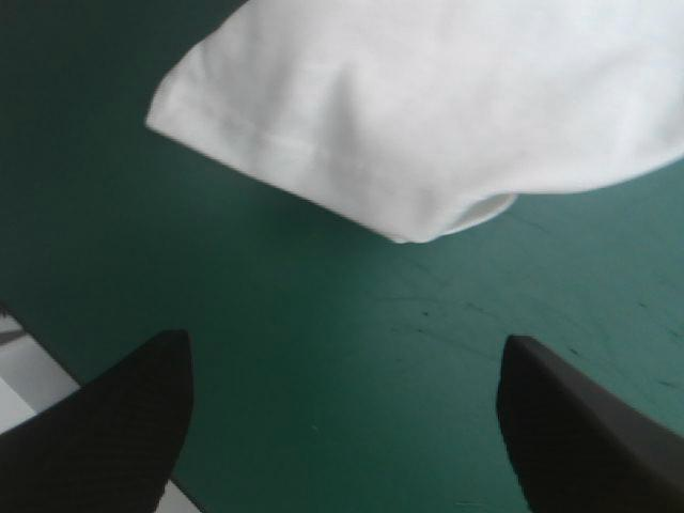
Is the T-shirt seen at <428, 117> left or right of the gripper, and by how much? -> right 32 millimeters
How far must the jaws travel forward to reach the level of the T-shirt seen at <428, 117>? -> around 105 millimeters
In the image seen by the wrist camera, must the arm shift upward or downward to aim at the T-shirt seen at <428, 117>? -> up
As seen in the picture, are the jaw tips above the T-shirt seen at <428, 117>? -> no
